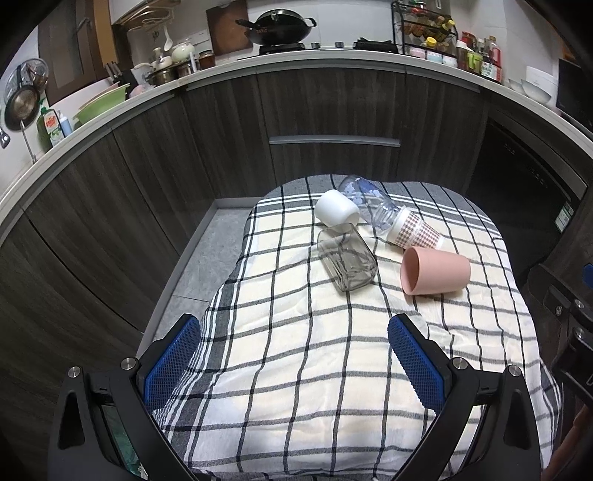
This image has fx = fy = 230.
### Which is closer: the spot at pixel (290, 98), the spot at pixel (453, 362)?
The spot at pixel (453, 362).

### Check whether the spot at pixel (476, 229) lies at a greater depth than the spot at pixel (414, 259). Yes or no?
Yes.

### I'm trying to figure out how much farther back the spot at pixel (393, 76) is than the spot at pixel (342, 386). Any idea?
0.374m.

